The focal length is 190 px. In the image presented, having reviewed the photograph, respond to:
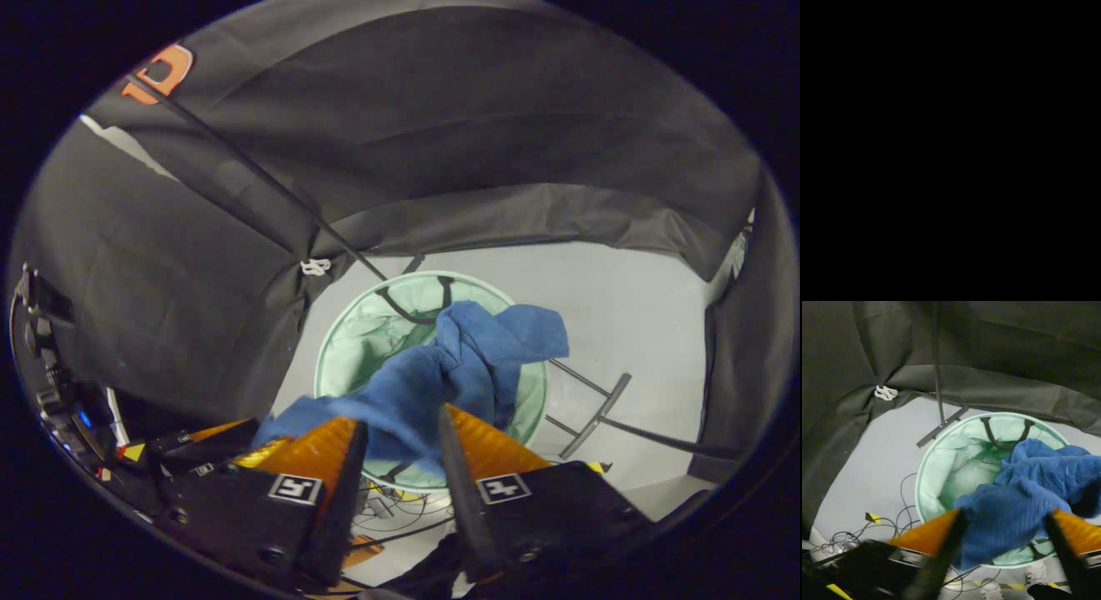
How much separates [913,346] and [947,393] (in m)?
0.335

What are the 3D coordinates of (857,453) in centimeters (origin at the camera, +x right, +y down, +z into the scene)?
(-48.9, 3.1, 84.8)

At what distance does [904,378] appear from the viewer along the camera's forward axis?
84.8 centimetres

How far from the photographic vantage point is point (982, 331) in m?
0.511

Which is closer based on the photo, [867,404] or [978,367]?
[978,367]

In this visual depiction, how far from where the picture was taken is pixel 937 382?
570 millimetres

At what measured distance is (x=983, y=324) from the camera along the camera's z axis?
0.475 meters

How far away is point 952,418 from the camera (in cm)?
90.3

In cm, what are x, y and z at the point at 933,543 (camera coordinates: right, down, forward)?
(-1.7, 6.9, 10.9)

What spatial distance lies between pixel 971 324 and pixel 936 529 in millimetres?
664

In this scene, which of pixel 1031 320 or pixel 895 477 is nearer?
pixel 1031 320

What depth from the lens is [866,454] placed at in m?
0.844

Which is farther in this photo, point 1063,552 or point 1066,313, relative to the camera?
point 1066,313

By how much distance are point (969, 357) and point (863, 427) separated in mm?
648

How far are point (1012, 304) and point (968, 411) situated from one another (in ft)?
2.099

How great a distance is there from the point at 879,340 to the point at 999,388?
0.605 meters

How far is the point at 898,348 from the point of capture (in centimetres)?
65.1

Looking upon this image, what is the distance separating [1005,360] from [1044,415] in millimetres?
380

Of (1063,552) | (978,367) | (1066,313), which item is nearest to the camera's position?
(1063,552)

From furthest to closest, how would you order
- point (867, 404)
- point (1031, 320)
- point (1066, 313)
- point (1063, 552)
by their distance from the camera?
point (867, 404) > point (1031, 320) > point (1066, 313) > point (1063, 552)

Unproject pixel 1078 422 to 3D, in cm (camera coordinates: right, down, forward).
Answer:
(61.7, -15.1, 72.7)

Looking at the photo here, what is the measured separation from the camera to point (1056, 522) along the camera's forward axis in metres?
0.115

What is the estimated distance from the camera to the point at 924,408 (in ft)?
3.117
